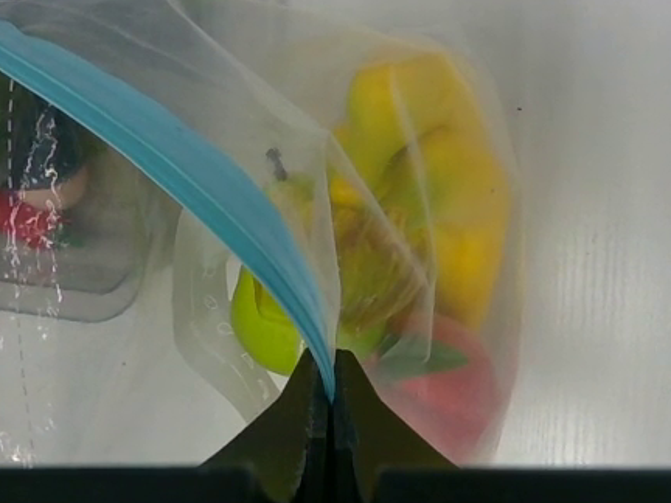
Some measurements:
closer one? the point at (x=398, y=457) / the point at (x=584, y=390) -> point at (x=398, y=457)
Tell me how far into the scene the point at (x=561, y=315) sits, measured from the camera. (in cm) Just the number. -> 32.6
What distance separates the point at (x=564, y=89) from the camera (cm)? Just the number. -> 32.0
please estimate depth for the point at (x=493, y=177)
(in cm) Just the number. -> 32.4
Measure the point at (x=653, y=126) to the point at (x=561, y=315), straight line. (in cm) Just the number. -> 10.7
